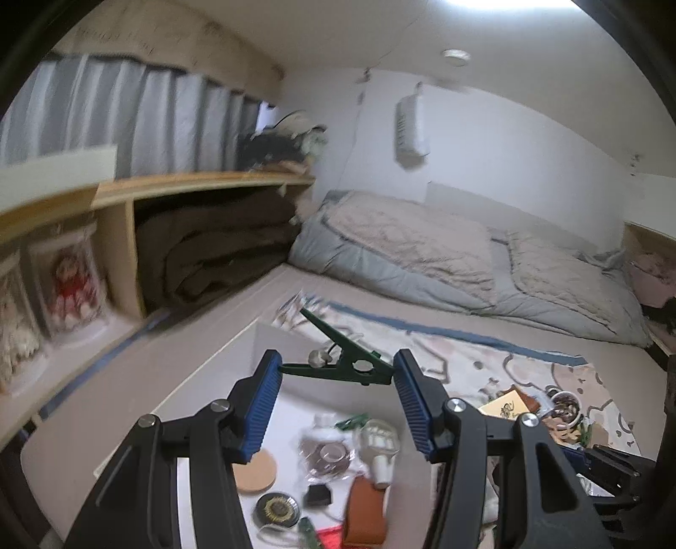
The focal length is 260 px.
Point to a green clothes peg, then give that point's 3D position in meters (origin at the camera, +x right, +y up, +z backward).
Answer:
(342, 363), at (0.003, -0.032, -0.110)

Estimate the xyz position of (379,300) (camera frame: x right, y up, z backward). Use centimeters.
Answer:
(13.8, -3.4, -80.9)

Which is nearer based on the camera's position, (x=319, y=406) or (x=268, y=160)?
(x=319, y=406)

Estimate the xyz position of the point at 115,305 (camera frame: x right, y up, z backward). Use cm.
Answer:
(-50.3, -3.5, -43.7)

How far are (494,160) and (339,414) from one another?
4.175ft

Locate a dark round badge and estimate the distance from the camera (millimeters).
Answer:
[277, 510], 197 millimeters

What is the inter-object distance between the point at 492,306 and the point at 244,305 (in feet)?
2.639

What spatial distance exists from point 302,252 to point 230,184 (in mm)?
336

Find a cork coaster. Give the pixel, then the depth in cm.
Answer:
(256, 470), 23.9 cm

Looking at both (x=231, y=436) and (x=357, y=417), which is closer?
(x=231, y=436)

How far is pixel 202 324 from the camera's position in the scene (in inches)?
20.21

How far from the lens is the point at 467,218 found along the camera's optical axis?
1110 mm

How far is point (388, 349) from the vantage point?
1.803 ft

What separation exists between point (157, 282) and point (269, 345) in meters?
0.248

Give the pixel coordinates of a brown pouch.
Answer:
(366, 513)

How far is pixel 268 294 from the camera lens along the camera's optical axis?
0.706 metres

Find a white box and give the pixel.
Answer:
[271,338]

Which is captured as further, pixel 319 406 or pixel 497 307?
pixel 497 307

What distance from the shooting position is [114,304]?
438mm

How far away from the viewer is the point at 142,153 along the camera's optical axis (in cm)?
55.6

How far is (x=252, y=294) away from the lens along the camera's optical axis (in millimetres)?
680

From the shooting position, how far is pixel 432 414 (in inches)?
2.86
